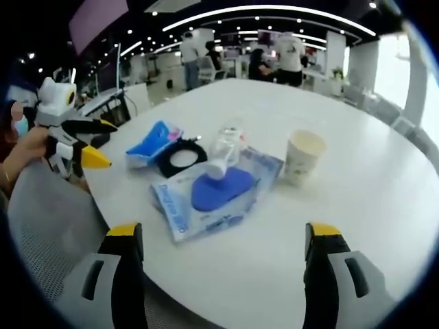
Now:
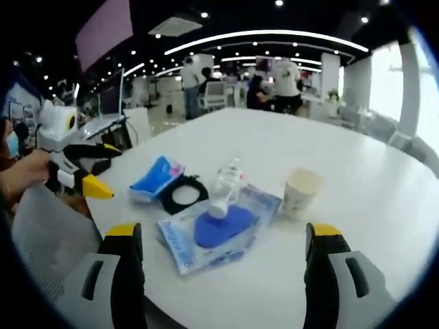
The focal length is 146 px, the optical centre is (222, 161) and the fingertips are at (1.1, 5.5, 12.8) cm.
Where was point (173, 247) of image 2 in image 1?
[168, 211]
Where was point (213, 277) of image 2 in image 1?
[210, 245]
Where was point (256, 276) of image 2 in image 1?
[257, 244]
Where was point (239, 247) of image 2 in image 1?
[238, 210]
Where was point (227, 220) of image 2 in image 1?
[225, 182]
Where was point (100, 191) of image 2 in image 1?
[98, 160]
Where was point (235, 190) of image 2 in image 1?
[234, 151]
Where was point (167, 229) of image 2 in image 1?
[163, 192]
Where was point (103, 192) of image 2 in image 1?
[101, 161]
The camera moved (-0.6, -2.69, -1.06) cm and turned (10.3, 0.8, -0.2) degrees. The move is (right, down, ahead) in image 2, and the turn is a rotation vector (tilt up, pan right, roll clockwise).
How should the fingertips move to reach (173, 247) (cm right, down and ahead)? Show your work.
Match in image 1: (168, 211)
Lens distortion: too large to triangulate
Estimated depth ≈ 18.5 cm
Right of the camera ≈ -7.4 cm
Down from the camera ≈ 13.1 cm
Offset = (right, down, depth) - fingertips = (-7.4, 13.1, 18.5) - (1.1, 5.5, 12.8) = (-8.5, 7.6, 5.7) cm
Is that point where the fingertips would close? no
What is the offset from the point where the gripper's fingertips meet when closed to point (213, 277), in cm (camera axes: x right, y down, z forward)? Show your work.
Match in image 1: (210, 245)
Lens distortion: too large to triangulate
Estimated depth ≈ 16.0 cm
Right of the camera ≈ -1.3 cm
Down from the camera ≈ 16.7 cm
Offset = (right, down, depth) - fingertips = (-1.3, 16.7, 16.0) - (1.1, 5.5, 12.8) = (-2.4, 11.2, 3.2) cm
Is that point where the fingertips would close? no
